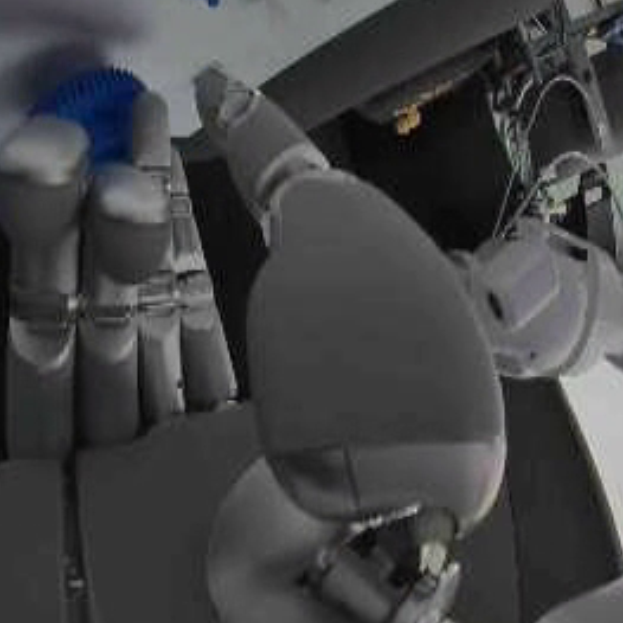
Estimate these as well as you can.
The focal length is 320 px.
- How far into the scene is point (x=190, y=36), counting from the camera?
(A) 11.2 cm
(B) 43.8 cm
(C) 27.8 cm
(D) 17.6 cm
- A
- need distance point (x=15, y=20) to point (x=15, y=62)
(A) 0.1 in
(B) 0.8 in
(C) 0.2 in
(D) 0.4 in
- B
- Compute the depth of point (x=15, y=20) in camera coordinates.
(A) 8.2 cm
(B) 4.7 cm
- B
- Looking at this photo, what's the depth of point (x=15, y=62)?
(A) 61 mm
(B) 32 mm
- A
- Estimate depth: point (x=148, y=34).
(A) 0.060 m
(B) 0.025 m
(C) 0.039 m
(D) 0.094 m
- D
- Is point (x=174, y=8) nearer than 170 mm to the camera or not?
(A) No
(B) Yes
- B
